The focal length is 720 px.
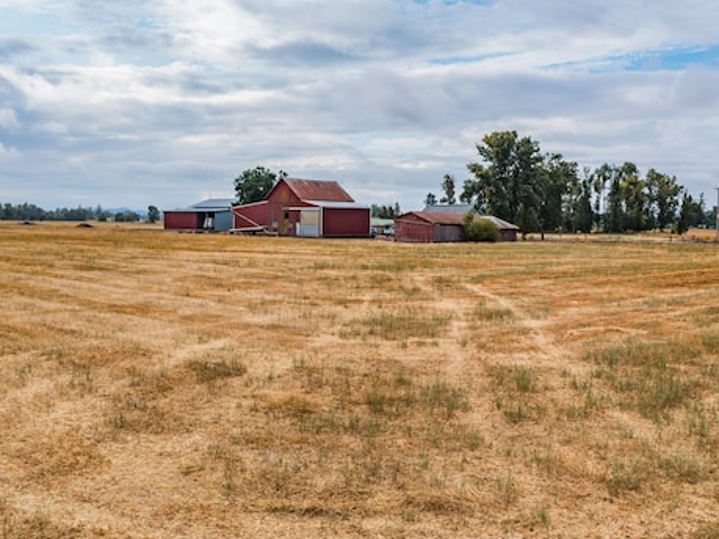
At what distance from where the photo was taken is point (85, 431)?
12.4m

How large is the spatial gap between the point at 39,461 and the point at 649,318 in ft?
62.7

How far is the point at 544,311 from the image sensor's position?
2537 cm

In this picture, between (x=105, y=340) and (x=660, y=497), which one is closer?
(x=660, y=497)

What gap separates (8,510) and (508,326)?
15677 mm

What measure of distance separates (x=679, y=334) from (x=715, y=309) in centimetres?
598

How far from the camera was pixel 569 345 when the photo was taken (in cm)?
1940

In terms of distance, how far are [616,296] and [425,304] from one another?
27.5ft

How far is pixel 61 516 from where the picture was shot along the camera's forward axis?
9.22 m

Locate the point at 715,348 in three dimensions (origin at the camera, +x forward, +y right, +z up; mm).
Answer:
(18715, 9483, -2121)

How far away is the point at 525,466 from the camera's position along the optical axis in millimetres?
10705

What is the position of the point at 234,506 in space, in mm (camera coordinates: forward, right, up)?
(9390, -1571, -2999)

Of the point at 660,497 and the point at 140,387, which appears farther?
the point at 140,387

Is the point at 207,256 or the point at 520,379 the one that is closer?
the point at 520,379

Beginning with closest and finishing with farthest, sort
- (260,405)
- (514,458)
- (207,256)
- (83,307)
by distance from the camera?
(514,458), (260,405), (83,307), (207,256)

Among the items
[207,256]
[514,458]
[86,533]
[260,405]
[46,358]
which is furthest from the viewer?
[207,256]

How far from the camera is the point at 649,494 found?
9616mm

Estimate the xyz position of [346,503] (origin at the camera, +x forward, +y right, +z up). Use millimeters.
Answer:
(9453, -151, -3017)

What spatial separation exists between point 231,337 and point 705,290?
70.7 ft

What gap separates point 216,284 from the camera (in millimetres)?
31799

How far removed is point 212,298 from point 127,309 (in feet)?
11.7

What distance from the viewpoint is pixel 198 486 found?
10101 mm

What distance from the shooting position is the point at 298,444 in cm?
1169
